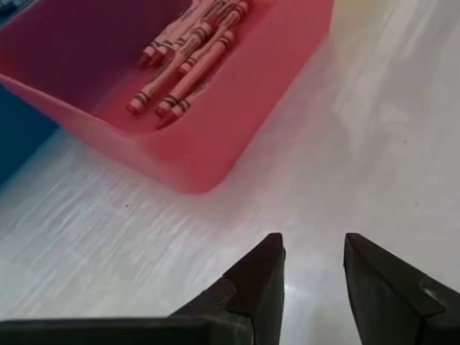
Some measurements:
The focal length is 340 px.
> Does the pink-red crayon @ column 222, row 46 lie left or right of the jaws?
Left, I think.
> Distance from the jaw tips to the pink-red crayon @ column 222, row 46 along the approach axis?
The pink-red crayon @ column 222, row 46: 16.5 cm.
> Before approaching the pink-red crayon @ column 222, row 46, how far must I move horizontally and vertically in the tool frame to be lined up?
Move the gripper 5.3 cm to the left and 7.2 cm up.
